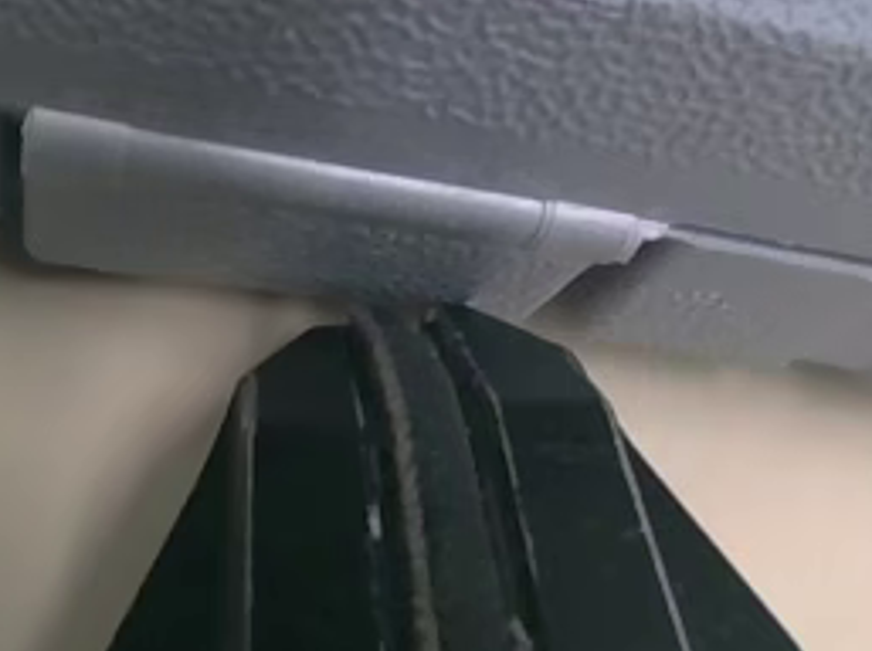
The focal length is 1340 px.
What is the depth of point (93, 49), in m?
0.073
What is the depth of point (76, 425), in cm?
9.4
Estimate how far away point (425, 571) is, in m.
0.064
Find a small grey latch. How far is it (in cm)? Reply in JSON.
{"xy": [317, 222], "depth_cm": 8.3}
